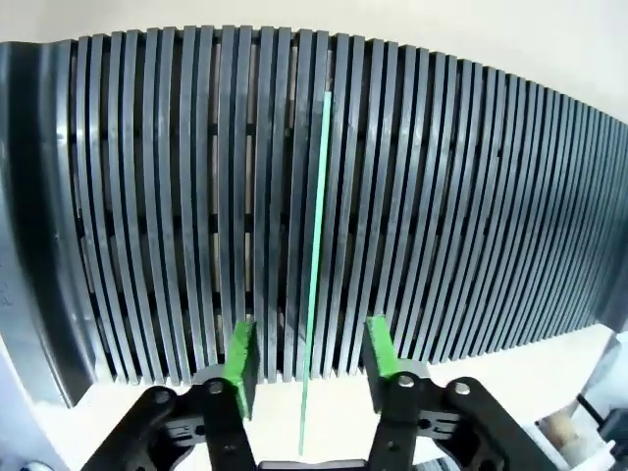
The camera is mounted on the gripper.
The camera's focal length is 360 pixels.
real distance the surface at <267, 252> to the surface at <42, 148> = 11.0 centimeters
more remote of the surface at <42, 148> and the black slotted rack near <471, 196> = The black slotted rack near <471, 196>
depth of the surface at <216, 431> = 8.4 centimeters
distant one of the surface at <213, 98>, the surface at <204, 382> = The surface at <213, 98>
